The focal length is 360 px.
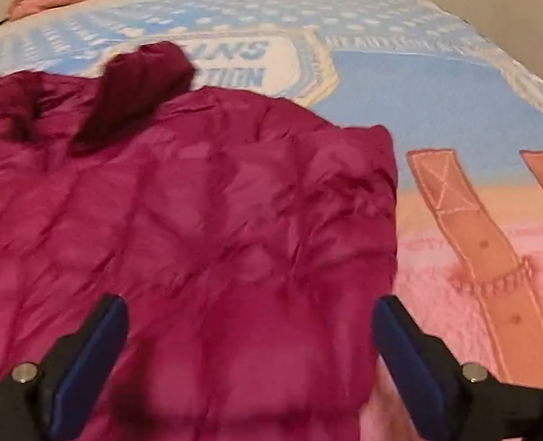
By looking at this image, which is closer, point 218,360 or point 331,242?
point 218,360

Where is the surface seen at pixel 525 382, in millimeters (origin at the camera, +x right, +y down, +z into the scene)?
(125, 80, 129)

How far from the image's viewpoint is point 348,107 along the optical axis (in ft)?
1.048

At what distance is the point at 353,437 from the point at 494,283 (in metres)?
0.122

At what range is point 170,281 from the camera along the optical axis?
0.509 feet

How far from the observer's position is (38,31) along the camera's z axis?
0.679m

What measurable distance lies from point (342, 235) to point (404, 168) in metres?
0.123

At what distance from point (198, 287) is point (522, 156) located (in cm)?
29.5

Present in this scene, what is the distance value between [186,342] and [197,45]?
1.468 feet

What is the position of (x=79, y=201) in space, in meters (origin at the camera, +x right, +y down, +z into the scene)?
(-0.113, -0.010, 0.189)

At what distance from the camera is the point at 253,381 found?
115mm

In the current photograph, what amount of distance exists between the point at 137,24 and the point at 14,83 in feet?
1.313

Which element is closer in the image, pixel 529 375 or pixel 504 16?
pixel 529 375

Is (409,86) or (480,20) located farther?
(480,20)

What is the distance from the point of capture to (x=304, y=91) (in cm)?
34.3

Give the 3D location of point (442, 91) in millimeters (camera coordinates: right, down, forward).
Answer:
(191, -139, 345)

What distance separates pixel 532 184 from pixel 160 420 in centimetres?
30.0

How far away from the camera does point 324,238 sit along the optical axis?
6.35 inches

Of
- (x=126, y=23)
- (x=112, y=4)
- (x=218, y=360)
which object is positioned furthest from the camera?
(x=112, y=4)

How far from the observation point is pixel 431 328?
0.159m

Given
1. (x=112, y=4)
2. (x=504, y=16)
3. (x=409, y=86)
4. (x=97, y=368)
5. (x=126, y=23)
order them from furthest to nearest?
(x=504, y=16)
(x=112, y=4)
(x=126, y=23)
(x=409, y=86)
(x=97, y=368)

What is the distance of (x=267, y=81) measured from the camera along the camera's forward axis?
361 millimetres

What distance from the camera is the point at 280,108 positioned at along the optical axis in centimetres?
26.2
